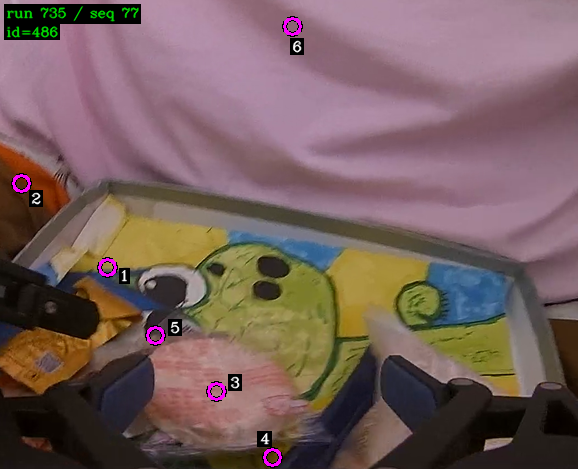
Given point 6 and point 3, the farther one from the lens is point 6.
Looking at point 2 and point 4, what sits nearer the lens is point 4.
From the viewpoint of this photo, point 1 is 283 millimeters away.
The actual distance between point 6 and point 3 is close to 246 millimeters.
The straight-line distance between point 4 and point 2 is 271 millimeters.
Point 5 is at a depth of 238 millimeters.
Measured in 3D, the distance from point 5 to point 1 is 79 millimeters.
